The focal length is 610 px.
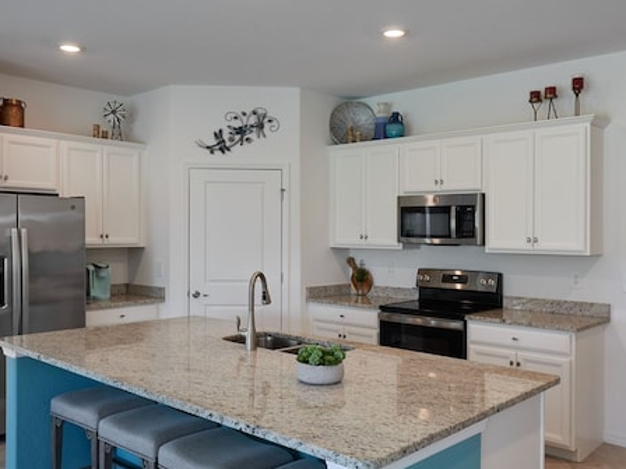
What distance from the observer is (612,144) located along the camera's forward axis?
415 centimetres

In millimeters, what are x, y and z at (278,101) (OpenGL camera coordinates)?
(-289, 1125, -5150)

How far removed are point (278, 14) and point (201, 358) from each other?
1.91 meters

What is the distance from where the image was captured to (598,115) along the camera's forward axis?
419 cm

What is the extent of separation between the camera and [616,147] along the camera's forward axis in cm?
413

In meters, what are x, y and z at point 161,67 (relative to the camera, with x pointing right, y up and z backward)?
(-1.12, 1.24, -4.52)

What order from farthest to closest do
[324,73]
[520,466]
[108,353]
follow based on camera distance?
[324,73] → [108,353] → [520,466]

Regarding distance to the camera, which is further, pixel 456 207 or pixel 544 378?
pixel 456 207

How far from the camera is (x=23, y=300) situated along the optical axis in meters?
4.17

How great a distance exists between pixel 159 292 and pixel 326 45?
2534mm

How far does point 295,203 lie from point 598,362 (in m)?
2.58

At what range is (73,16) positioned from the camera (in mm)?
3410

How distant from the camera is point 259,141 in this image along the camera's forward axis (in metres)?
5.16

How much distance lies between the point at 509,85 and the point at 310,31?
179cm

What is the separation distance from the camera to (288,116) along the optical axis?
5159 millimetres

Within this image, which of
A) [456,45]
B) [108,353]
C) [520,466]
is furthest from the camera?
[456,45]

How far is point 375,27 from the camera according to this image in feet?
11.8

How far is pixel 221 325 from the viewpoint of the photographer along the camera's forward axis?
3662 millimetres

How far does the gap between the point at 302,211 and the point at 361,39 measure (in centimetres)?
175

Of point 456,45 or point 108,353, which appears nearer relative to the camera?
point 108,353

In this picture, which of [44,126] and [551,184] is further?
[44,126]

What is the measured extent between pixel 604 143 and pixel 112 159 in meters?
3.79

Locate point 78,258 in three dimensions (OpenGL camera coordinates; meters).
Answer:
(-1.72, -0.18, -4.49)
